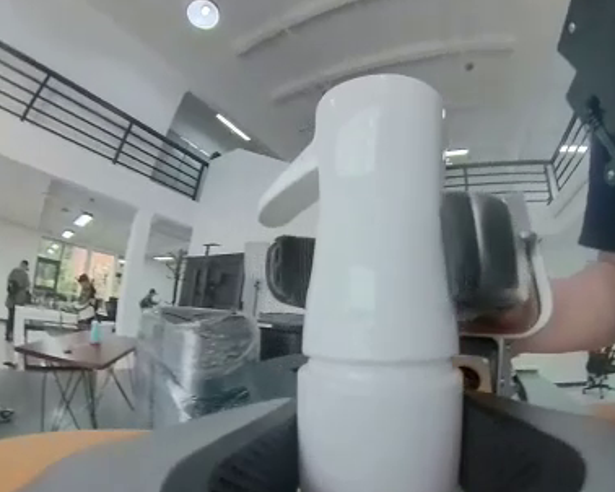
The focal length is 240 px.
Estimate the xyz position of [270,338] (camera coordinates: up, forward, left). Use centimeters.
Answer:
(-83.7, 221.4, 36.0)

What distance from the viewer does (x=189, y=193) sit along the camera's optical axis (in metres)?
5.722

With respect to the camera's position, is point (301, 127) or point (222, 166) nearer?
point (222, 166)

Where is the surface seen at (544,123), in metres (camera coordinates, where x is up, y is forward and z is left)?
(3.807, 4.569, -6.370)

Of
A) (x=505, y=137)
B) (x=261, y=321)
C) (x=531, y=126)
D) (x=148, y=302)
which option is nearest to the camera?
(x=261, y=321)

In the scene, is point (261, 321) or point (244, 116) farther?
point (244, 116)

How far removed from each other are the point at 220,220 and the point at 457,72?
6426mm

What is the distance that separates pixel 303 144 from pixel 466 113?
5.414 metres

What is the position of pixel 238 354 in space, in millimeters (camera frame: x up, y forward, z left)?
(-715, 1596, 490)

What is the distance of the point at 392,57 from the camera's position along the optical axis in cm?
499.5

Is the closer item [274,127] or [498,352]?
[498,352]

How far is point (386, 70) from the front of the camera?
5.408 m

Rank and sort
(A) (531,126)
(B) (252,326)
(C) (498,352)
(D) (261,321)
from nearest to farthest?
1. (C) (498,352)
2. (B) (252,326)
3. (D) (261,321)
4. (A) (531,126)

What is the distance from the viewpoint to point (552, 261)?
3484mm

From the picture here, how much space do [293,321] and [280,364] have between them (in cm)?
112.5

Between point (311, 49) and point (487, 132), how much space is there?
5.610 metres

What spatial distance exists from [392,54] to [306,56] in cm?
213.9

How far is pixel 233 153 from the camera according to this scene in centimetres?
540.5

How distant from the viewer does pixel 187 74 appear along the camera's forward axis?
17.309 ft

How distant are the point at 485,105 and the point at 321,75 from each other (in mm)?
4554

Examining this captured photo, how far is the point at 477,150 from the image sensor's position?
6840 millimetres

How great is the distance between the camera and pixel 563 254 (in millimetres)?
3109

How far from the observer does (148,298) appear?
7.558 meters
